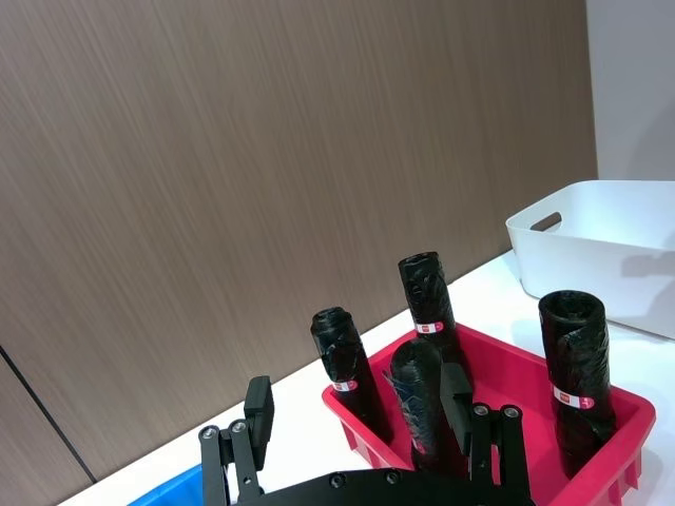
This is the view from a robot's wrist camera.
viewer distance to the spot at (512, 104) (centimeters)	71.1
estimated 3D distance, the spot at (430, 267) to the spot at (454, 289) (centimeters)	29.3
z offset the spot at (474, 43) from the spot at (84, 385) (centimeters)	16.8
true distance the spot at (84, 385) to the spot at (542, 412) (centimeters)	50.6
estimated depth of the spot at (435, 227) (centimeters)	68.4
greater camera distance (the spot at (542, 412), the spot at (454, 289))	spot at (454, 289)
